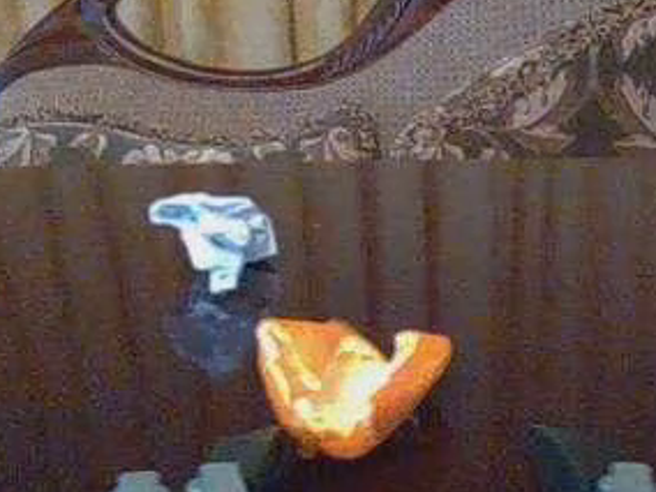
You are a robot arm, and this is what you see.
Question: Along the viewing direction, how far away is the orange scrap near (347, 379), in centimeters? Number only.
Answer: 23.5

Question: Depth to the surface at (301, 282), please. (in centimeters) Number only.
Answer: 35.2

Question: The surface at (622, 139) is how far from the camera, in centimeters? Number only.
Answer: 133.6

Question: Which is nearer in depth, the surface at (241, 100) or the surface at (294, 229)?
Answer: surface at (294, 229)

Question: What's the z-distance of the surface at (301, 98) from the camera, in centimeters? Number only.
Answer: 166.2

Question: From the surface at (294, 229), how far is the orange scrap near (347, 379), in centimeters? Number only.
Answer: 18.4

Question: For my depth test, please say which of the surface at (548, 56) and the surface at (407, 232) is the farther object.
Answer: surface at (548, 56)

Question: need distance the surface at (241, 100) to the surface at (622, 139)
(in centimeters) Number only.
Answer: 70.4

